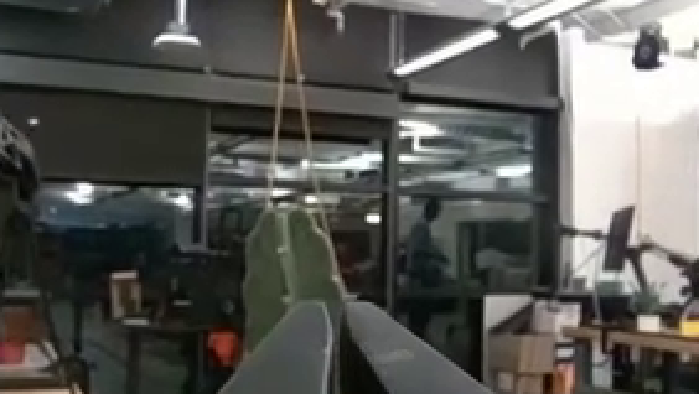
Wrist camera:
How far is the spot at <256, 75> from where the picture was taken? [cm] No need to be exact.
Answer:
about 566 cm
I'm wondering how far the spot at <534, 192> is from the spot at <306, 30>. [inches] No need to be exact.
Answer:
about 81 in
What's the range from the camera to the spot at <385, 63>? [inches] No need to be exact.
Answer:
about 233 in
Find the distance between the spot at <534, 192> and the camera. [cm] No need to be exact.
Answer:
about 616 cm
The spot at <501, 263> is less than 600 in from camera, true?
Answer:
yes
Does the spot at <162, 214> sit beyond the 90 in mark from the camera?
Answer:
yes
